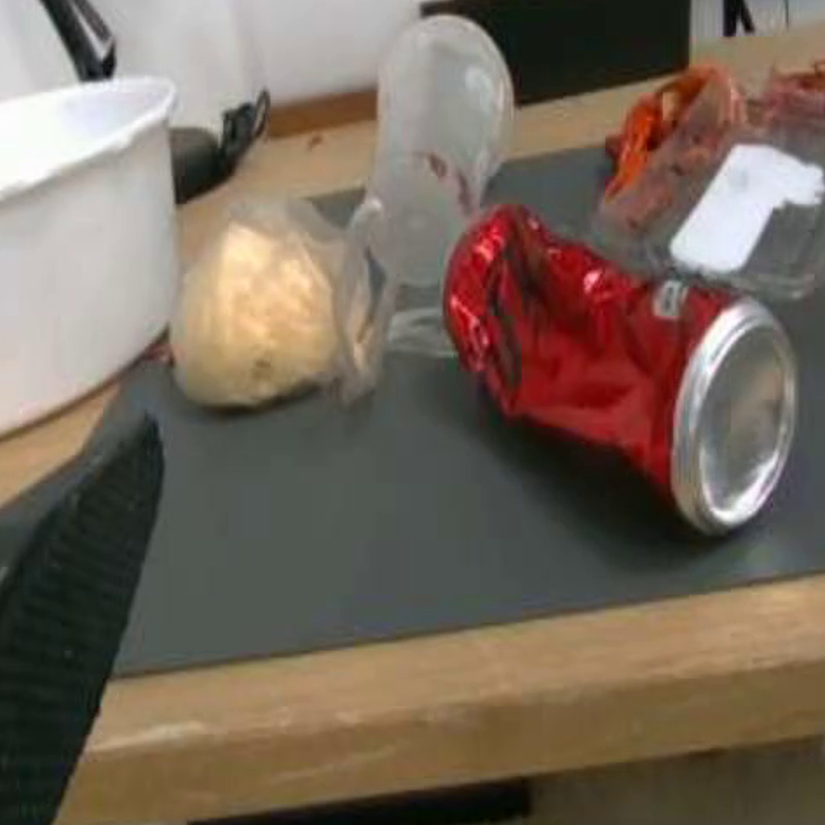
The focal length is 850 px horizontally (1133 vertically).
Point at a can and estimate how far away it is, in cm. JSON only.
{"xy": [674, 375], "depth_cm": 25.5}
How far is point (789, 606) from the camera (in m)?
0.250
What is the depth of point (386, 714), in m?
0.250
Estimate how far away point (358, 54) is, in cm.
79.5
